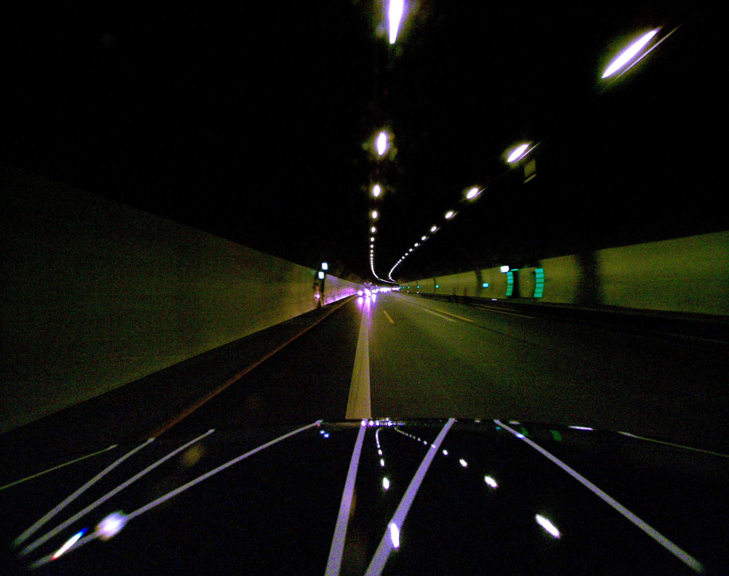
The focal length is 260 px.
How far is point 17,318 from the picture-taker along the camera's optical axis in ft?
10.2

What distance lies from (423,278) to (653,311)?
49.0 m

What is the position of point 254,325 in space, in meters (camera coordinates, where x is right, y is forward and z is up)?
(-4.03, 9.27, -1.24)

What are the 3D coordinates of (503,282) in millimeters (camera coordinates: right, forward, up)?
(12877, 23958, 815)

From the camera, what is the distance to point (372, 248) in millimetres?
39719

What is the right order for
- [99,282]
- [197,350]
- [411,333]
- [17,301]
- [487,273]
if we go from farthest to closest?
[487,273] → [411,333] → [197,350] → [99,282] → [17,301]

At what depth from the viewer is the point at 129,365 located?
4.41m

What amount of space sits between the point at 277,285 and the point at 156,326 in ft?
23.0

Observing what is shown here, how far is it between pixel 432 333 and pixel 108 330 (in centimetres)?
782

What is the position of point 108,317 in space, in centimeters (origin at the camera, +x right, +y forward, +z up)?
(-423, 421, -44)

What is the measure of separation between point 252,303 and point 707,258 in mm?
16926

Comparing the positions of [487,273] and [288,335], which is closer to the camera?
[288,335]

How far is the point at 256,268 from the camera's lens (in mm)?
9668

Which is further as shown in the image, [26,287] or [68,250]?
[68,250]

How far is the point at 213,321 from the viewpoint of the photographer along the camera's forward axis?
6.99 meters

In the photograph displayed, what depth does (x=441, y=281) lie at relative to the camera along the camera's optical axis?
44.6 metres

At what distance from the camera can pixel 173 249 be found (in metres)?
5.51

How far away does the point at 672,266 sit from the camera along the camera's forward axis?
1061cm

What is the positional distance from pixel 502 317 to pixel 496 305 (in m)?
3.19

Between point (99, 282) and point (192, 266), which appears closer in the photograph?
point (99, 282)

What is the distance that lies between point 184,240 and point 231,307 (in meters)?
2.77

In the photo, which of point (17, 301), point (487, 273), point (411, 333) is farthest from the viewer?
point (487, 273)

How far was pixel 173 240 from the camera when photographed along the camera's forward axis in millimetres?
5410
